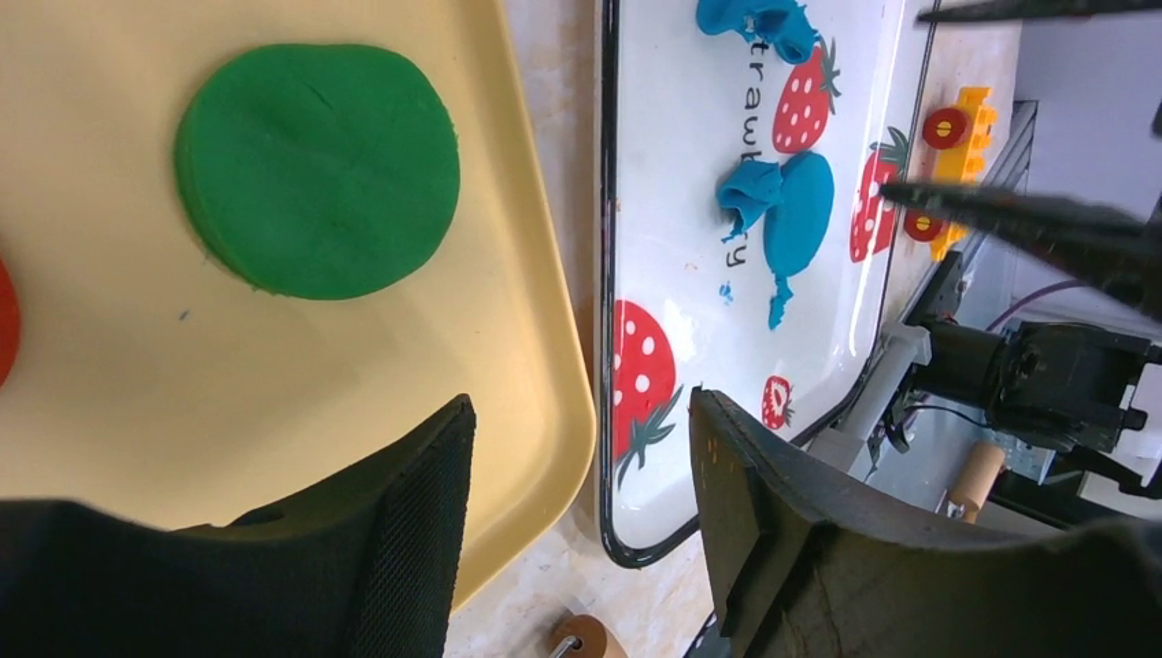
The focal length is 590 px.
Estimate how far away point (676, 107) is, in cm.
21.8
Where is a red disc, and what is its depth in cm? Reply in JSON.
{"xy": [946, 124], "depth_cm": 39.8}
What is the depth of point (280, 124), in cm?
12.5
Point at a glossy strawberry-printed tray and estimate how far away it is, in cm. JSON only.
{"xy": [711, 106], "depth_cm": 23.2}
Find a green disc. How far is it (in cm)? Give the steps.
Position in the image: (317, 158)
Edges: (176, 171), (458, 171)
Span in pixels = 458 - 176 = 282 px
Actual span ≈ 6.4 cm
Distance from the camera = focal length × actual span / span in pixels = 590 × 6.4 / 282 = 13.4 cm
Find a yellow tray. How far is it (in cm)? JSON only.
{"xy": [199, 391], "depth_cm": 13.2}
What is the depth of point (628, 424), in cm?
25.2
